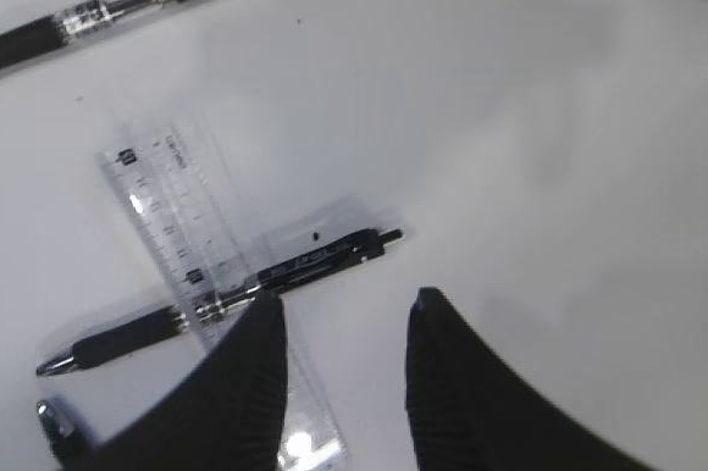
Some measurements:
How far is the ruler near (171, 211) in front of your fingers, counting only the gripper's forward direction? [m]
0.093 m.

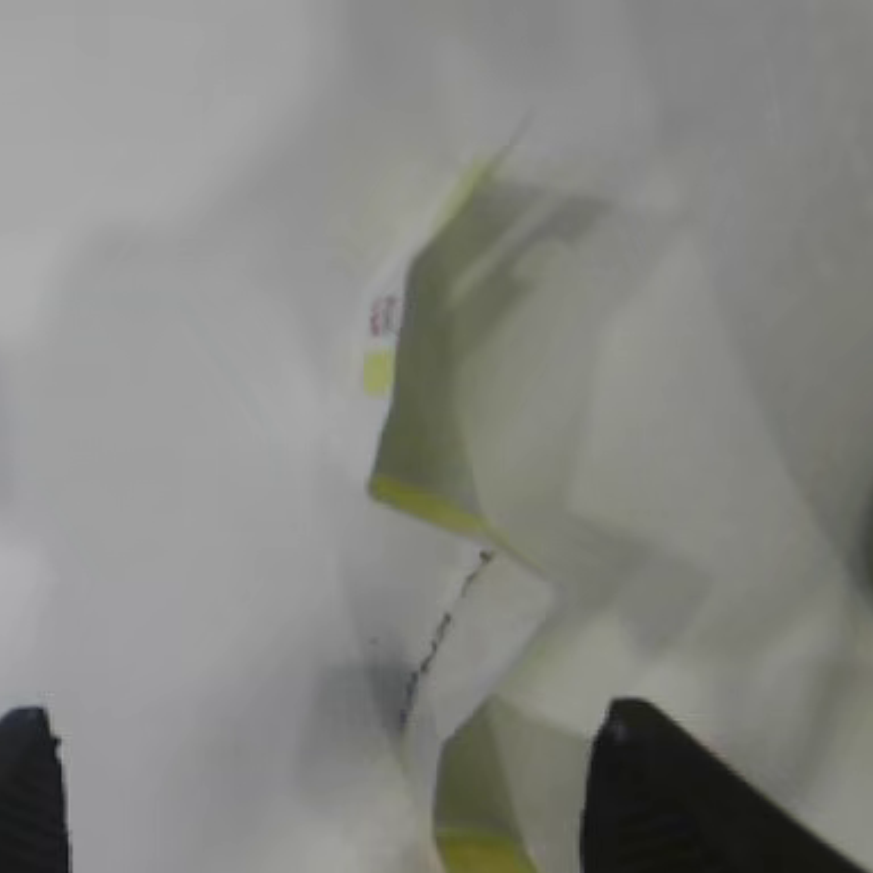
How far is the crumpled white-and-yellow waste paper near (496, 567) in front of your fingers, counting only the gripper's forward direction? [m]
0.042 m.

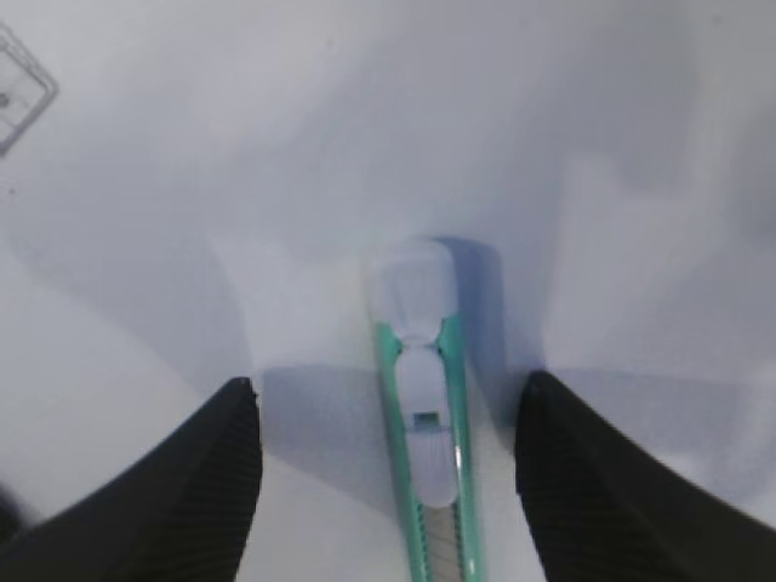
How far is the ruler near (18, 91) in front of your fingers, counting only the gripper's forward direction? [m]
0.015 m.

